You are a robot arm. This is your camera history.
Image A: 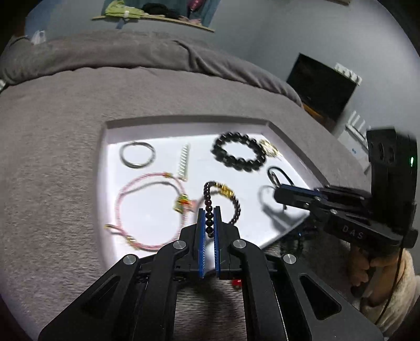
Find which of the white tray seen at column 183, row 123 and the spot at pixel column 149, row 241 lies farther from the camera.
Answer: The white tray seen at column 183, row 123.
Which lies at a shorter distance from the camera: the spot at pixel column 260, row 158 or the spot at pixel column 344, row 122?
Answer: The spot at pixel column 260, row 158.
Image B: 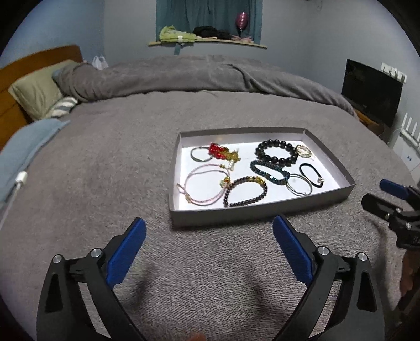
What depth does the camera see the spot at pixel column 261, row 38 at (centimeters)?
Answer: 159.6 cm.
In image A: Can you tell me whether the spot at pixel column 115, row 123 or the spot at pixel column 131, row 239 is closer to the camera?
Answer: The spot at pixel column 131, row 239.
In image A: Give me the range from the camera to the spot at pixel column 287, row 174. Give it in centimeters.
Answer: 24.8 cm.
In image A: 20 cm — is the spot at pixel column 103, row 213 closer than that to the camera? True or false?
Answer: True.
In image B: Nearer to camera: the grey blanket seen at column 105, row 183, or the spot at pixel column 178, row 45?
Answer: The grey blanket seen at column 105, row 183.
